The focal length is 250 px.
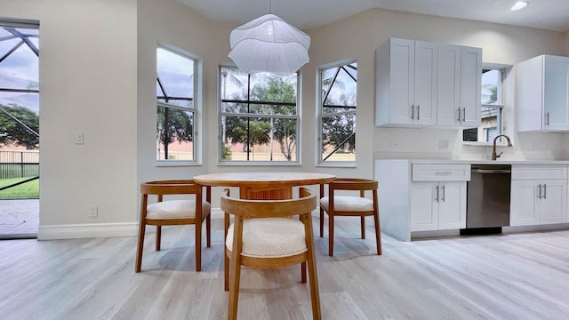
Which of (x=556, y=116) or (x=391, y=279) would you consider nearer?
(x=391, y=279)

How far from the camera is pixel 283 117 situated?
3760mm

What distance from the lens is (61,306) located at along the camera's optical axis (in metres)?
1.46

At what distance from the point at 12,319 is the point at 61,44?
252 cm

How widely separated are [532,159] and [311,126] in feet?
10.5

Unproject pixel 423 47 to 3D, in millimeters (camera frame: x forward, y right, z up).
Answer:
(2973, 1648, 1332)

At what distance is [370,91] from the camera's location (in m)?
3.25

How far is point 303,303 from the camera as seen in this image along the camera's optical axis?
1497mm

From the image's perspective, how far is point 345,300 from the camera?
1.53m

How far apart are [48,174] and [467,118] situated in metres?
4.75

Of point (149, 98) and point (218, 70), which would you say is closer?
point (149, 98)

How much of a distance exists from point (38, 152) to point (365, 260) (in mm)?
3455

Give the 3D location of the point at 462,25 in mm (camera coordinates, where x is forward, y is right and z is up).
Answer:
(3422, 2430, 1836)

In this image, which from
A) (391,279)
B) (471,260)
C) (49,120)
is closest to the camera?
(391,279)

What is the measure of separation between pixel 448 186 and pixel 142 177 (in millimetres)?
3324

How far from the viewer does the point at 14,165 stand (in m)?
2.71

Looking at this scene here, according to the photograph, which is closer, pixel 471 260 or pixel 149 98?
pixel 471 260

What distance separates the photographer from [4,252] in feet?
7.41

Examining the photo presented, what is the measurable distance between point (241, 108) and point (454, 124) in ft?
9.28

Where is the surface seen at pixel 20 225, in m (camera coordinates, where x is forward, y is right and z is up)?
(2.84, -2.99, -0.74)

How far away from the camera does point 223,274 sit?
188cm

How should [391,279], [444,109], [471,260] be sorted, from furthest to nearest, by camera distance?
[444,109], [471,260], [391,279]

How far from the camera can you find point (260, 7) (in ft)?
10.6
